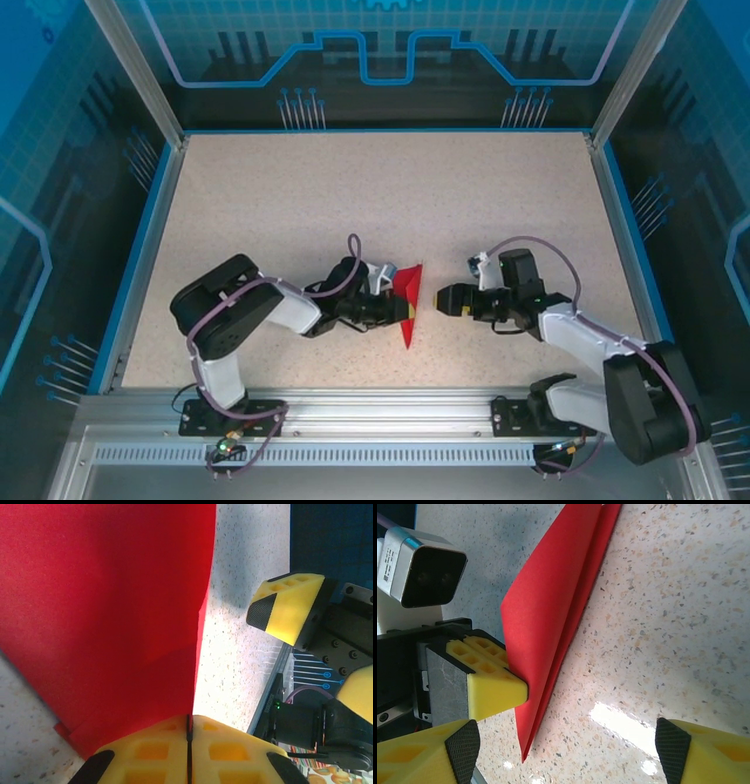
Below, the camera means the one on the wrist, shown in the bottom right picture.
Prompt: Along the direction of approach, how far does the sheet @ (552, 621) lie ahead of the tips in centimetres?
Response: 6.4 cm.

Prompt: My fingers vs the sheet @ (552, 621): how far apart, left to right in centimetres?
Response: Left 0.9 cm.

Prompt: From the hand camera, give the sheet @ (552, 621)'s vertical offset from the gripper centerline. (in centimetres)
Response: Up 2.4 cm.

